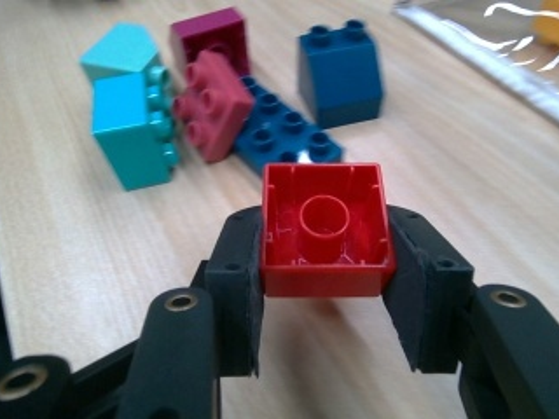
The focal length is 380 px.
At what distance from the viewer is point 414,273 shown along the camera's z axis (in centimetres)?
7.5

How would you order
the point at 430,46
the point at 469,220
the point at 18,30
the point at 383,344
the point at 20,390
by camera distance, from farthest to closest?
the point at 18,30, the point at 430,46, the point at 469,220, the point at 383,344, the point at 20,390

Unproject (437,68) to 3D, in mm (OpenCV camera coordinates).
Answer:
(84, -75, 198)

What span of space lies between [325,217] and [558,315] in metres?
0.088

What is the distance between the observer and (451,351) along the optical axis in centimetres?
7.4

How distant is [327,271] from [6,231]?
5.15 inches

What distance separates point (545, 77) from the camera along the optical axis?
7.50 inches

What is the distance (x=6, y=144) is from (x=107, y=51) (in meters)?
0.065

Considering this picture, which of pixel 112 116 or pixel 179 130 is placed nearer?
pixel 112 116

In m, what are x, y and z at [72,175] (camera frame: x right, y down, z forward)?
(-0.087, -0.014, 0.162)

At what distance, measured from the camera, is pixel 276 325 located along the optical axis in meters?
0.122

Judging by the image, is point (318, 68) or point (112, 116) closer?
point (112, 116)

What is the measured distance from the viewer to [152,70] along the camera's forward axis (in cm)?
15.6

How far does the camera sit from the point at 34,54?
0.216 meters

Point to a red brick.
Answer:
(324,229)

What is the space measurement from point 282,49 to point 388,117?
0.077 metres

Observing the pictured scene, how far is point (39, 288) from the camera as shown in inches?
5.21

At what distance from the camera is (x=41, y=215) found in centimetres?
15.1
